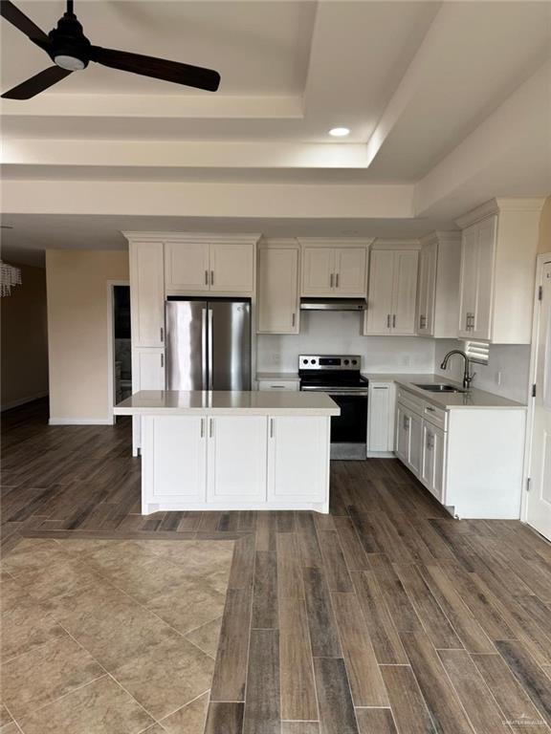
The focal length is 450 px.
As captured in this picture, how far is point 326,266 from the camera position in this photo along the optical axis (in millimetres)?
5148

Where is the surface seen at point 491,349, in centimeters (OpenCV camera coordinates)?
(198, -16, 413)

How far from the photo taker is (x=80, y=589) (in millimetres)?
2578

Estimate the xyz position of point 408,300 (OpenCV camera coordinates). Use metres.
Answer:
(1.56, -0.78, 5.28)

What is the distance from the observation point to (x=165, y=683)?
75.3 inches

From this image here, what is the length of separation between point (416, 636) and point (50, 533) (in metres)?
2.53

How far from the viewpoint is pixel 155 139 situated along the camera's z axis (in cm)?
339

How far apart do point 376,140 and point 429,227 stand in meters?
1.52

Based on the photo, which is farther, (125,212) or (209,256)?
(209,256)

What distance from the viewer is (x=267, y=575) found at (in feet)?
8.96

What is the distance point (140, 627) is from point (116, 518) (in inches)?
53.4

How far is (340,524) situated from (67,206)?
3.57 m

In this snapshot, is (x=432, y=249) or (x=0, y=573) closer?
(x=0, y=573)

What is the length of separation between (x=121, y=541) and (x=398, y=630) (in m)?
1.89

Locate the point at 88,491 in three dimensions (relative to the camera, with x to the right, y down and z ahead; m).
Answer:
(-1.67, 1.11, 4.02)

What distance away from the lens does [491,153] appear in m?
2.59

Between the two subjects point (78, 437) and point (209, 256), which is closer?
point (209, 256)

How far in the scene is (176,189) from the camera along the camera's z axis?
3.98 metres

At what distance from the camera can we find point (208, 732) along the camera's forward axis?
1.68 metres

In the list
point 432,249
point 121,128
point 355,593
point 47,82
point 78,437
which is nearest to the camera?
point 47,82

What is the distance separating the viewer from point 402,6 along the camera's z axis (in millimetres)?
1895

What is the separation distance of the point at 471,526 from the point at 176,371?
307 cm

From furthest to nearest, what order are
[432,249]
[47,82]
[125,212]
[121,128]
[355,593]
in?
[432,249] > [125,212] > [121,128] > [355,593] > [47,82]
